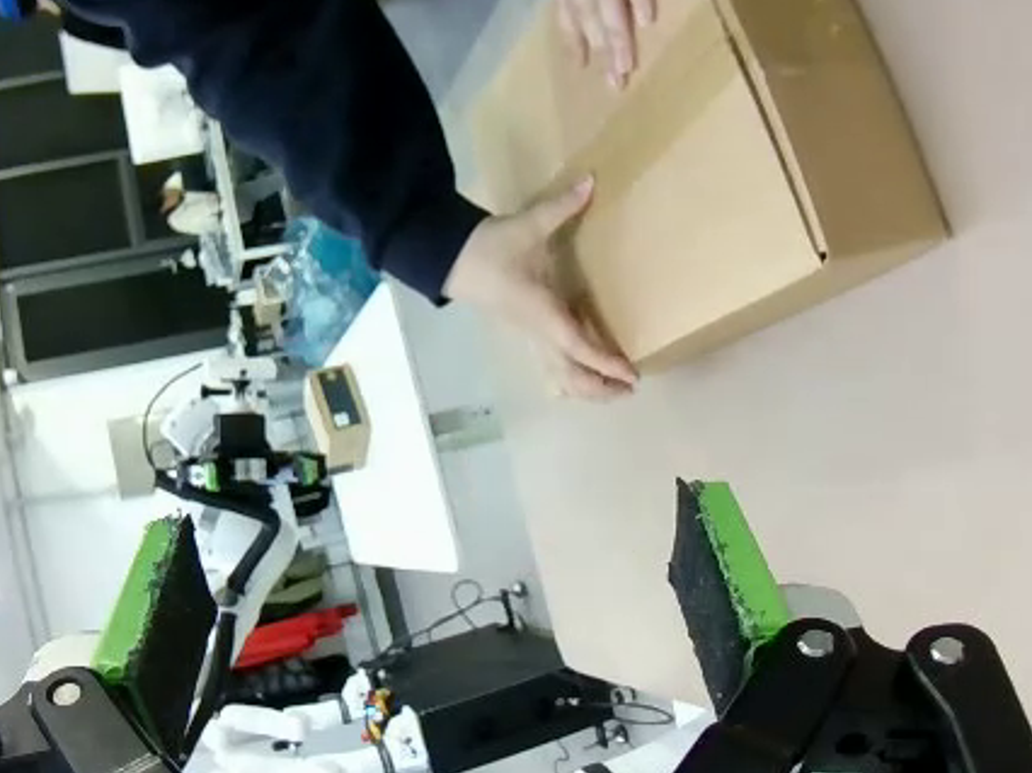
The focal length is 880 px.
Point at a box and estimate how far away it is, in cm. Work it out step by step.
Pixel: (333, 396)
Edge pixels: (323, 368), (353, 468)
Apparent size = √((353 − 323)² + (468 − 368)²) = 104 px
Real size ≈ 25.8 cm
Depth = focal length × real size ÷ apparent size = 880 × 25.8 ÷ 104 = 218.3 cm
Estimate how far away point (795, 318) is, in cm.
54.7
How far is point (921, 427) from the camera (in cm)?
45.1
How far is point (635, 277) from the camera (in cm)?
55.0
